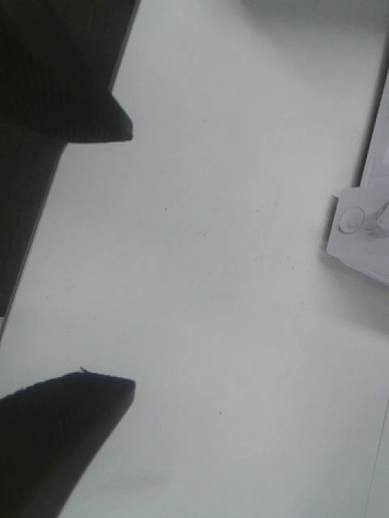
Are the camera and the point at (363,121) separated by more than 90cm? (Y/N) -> N
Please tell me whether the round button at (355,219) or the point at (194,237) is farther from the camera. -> the round button at (355,219)
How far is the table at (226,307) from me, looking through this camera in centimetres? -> 47.4cm
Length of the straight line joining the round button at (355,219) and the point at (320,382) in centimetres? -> 23.4cm
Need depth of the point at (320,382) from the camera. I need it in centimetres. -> 57.6cm
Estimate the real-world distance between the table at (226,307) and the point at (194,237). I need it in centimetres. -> 9.4cm
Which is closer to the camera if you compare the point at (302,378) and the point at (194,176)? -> the point at (194,176)
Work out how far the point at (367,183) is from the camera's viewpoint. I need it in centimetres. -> 54.9cm
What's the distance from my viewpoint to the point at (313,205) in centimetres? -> 54.8cm
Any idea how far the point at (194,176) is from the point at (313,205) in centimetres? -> 19.2cm
